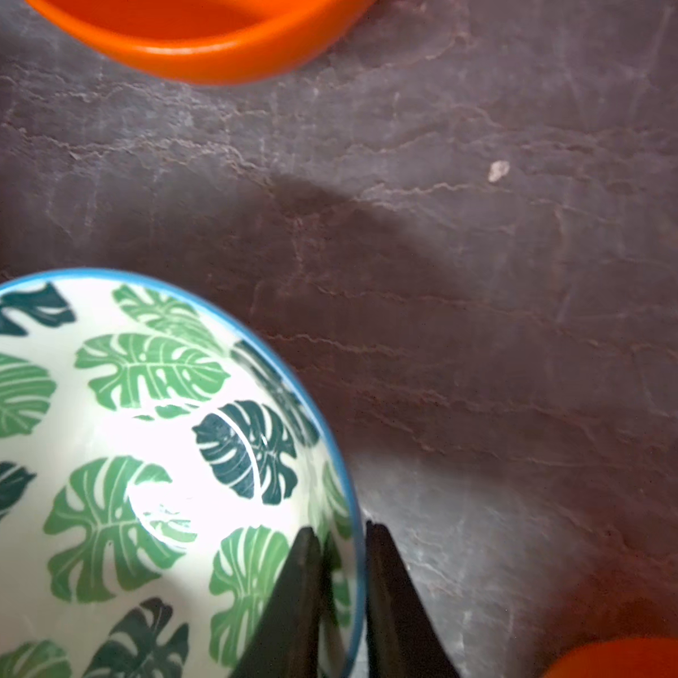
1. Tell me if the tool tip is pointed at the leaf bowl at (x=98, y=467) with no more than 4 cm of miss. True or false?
False.
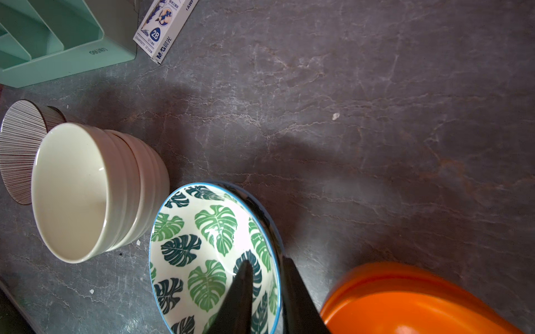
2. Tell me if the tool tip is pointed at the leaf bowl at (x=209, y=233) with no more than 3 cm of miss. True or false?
False.
